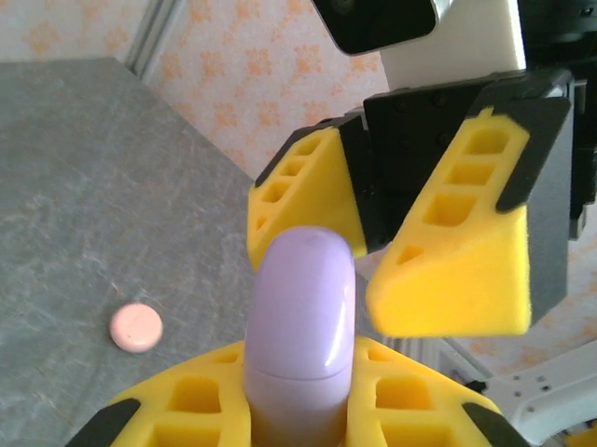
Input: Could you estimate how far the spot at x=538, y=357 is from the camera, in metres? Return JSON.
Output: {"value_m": 0.722}
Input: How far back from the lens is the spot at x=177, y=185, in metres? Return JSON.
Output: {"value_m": 0.559}
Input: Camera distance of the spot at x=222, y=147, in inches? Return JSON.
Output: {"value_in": 29.9}
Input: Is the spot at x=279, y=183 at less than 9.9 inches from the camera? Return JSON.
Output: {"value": true}
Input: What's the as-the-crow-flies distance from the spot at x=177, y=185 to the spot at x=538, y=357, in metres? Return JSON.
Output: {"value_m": 0.756}
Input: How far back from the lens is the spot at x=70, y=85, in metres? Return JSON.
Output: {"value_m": 0.556}
